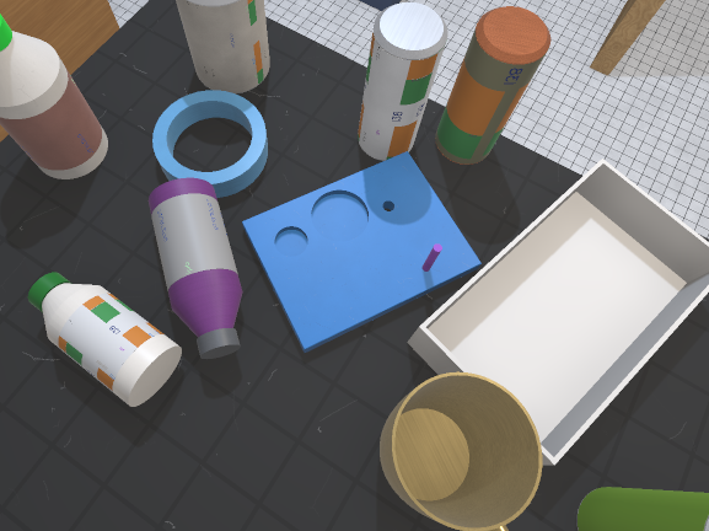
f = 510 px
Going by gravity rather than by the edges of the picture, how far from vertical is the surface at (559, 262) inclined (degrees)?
90°
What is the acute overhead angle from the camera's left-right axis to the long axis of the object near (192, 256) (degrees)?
71°
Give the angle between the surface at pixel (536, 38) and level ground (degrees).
0°
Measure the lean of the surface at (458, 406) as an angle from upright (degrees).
6°
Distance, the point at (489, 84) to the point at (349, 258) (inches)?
7 inches
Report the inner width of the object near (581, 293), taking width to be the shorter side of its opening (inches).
5 inches
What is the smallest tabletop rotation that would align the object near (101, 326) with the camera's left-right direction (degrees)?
34°
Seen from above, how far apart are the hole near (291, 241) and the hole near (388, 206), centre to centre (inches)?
4 inches
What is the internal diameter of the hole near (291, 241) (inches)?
1 inch
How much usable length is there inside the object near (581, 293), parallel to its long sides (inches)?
8 inches
